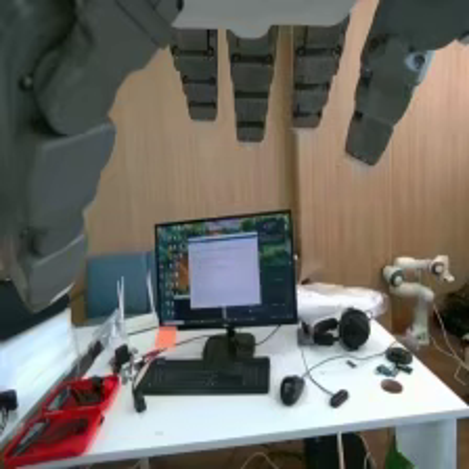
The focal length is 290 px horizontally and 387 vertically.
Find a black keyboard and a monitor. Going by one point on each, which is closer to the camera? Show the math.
Black keyboard: pixel (252, 375), depth ≈ 94.6 cm
Monitor: pixel (231, 273), depth ≈ 110.5 cm
Comparison: 94.6 < 110.5
Answer: black keyboard
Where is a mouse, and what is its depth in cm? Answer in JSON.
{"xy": [292, 388], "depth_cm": 84.0}
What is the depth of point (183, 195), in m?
2.858
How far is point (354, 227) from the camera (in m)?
2.680
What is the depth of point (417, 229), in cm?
280.6
